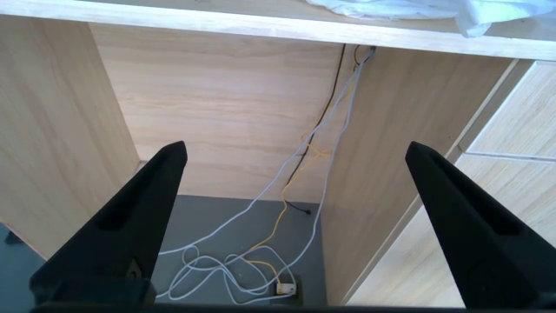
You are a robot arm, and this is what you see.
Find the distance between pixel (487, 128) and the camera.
Looks like 32.8 cm.
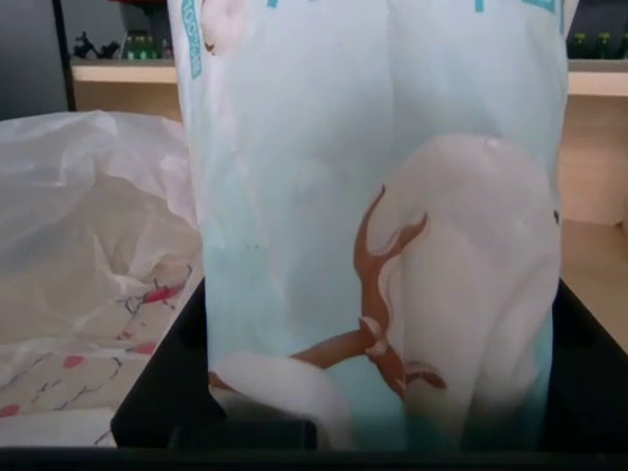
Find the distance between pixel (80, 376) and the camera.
Looks like 31.4 cm.
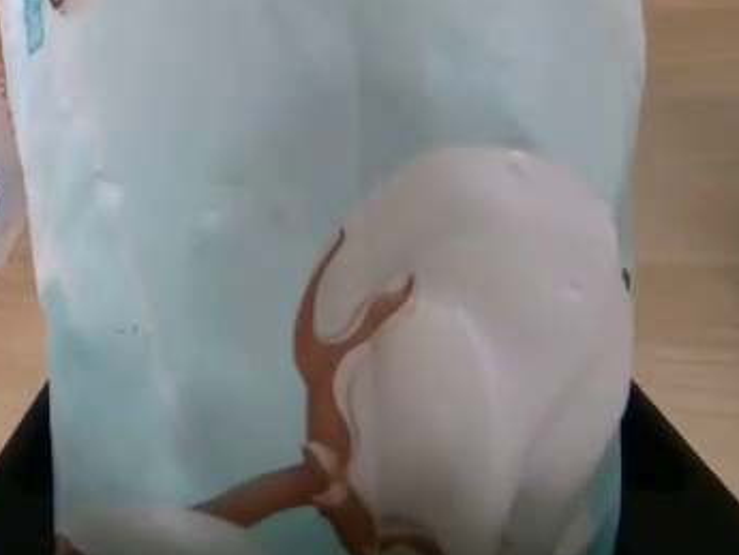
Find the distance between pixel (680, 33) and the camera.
Looks like 37.4 cm.
